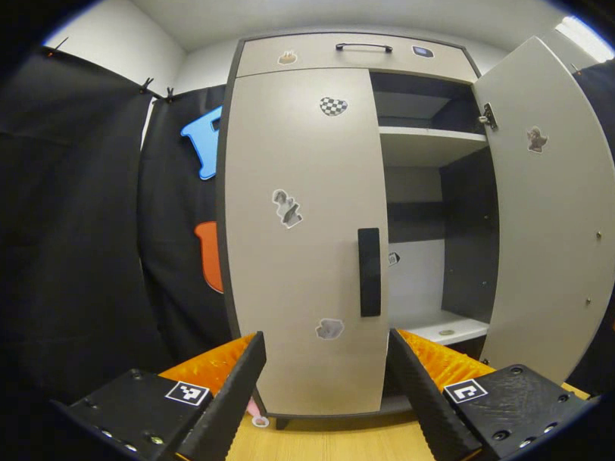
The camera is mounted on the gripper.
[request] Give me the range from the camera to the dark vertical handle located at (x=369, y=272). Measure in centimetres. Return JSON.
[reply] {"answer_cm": 34.5}
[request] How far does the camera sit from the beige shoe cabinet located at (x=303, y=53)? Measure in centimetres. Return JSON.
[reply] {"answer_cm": 36.2}
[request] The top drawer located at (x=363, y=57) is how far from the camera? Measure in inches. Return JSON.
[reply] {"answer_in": 13.9}
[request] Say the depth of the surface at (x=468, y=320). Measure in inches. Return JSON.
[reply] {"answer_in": 17.5}
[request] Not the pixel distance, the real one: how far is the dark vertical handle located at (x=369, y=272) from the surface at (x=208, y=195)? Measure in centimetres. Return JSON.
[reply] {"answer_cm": 73.8}
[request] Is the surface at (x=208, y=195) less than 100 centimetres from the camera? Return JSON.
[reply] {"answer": true}
